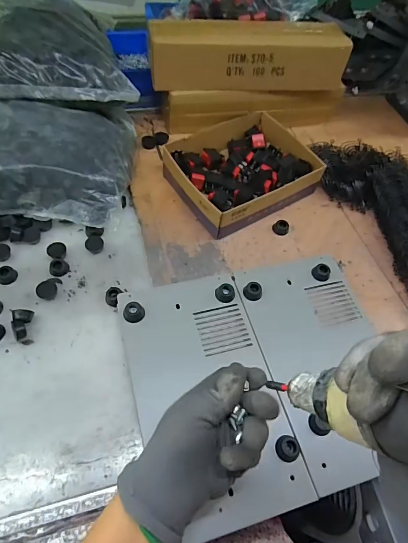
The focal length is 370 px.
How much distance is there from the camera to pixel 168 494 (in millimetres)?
266

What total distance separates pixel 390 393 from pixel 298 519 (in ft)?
2.903

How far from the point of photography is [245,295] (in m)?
0.474

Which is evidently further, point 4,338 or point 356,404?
point 4,338

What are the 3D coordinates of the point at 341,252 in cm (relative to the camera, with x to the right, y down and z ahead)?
(20.7, -2.9, 55.4)

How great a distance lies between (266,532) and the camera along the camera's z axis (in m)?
0.493

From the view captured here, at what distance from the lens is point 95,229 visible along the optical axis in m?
0.519

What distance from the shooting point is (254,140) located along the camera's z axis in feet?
1.988

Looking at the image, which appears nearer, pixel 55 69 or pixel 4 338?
pixel 4 338

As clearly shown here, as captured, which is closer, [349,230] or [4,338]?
[4,338]

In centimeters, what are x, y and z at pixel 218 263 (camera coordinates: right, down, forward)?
(2.1, -1.2, 51.9)

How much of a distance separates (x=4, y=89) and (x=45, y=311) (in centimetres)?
31.7

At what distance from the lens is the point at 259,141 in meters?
0.604

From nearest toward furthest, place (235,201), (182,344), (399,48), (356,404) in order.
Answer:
(356,404) → (182,344) → (235,201) → (399,48)

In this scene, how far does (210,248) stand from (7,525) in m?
0.382

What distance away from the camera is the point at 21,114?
0.520 m

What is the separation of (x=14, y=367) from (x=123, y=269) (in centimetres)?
17.5

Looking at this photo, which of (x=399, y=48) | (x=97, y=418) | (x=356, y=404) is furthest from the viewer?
(x=399, y=48)

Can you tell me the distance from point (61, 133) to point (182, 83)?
212 mm

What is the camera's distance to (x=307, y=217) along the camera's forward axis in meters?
0.580

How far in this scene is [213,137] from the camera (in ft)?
1.976

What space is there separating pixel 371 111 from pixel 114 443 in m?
0.749

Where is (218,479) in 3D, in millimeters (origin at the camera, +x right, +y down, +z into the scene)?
(11, 164, 288)
